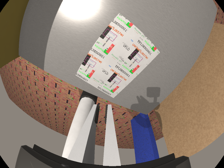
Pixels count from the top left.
I want to know how far the surface at (45, 53) is from the camera. [inches] Round it.
11
the depth at the surface at (136, 94)? [inches] Round it.
15
How far is the surface at (171, 96) from me, looking through this camera? [inches] Round it.
20
